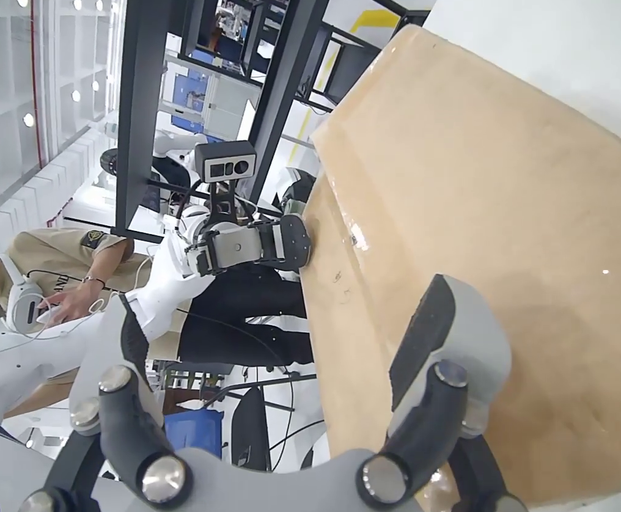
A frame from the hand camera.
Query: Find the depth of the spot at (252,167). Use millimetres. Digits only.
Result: 349
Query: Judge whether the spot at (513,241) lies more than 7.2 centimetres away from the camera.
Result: yes
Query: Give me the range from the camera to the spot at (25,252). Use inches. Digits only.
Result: 31.6
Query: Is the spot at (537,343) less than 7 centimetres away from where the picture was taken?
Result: no
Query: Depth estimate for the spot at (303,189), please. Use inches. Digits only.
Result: 58.5
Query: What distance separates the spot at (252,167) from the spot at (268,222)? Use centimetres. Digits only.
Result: 6.9
